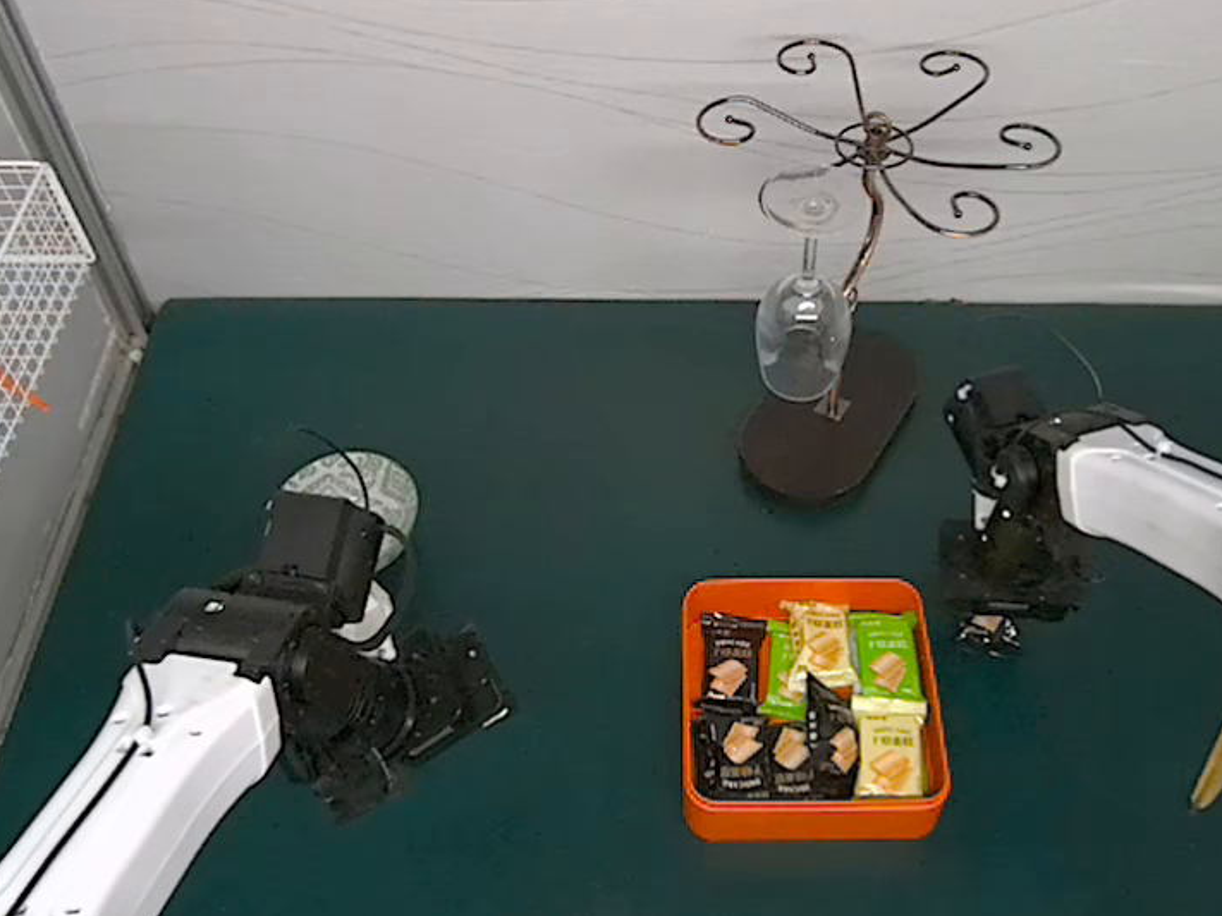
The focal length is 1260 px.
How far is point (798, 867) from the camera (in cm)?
90.6
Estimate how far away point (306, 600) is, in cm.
66.3
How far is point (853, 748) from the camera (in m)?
0.914
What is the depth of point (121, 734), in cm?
52.9
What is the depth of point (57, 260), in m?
0.784
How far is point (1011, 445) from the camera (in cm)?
79.7
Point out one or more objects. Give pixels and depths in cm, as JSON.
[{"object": "green cookie packet", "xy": [884, 647], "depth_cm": 96.7}, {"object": "black cookie packet", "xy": [830, 710], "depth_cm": 92.1}, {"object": "clear wine glass", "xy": [798, 335], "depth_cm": 94.7}, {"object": "metal glass holder stand", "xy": [882, 377], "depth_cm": 111.2}, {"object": "black cookie packet in box", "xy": [733, 748], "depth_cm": 90.7}]
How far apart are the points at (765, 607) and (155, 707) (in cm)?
53.3
